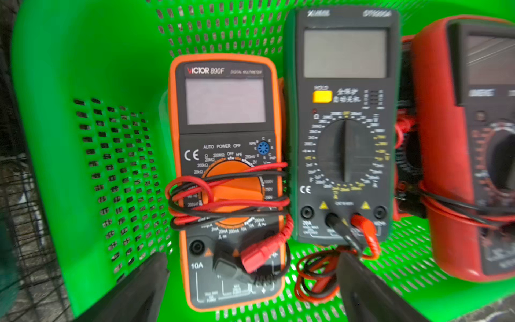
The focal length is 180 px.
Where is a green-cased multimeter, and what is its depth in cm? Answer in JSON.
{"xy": [342, 43], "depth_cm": 13.0}
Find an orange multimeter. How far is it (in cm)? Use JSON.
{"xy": [224, 105], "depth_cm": 12.5}
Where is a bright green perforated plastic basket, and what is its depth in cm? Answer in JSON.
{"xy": [95, 51], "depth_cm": 11.2}
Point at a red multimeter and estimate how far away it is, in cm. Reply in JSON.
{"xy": [464, 48], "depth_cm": 12.7}
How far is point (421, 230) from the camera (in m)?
0.20
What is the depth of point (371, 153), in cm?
13.3
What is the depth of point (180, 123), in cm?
12.1
